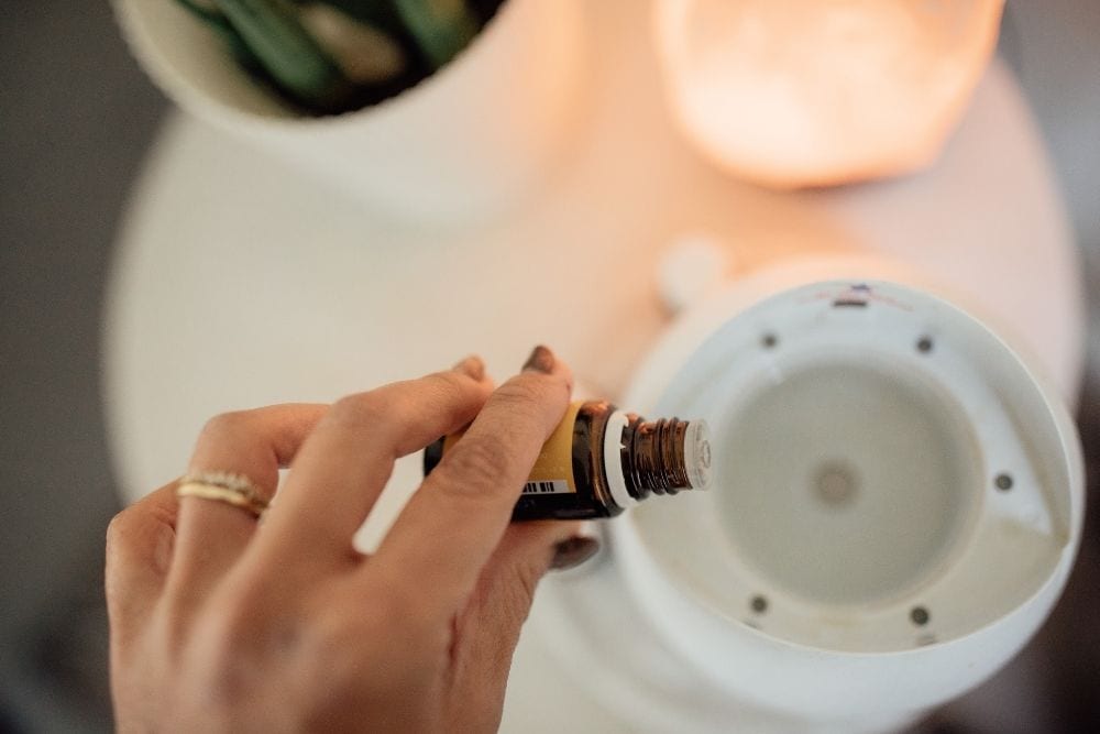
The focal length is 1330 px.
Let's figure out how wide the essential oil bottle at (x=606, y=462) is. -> roughly 2.5 centimetres
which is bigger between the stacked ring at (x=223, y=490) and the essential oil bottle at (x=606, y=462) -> the essential oil bottle
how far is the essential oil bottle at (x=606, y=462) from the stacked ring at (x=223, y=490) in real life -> roughly 8.1 centimetres
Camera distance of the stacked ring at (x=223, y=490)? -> roughly 27.3 centimetres
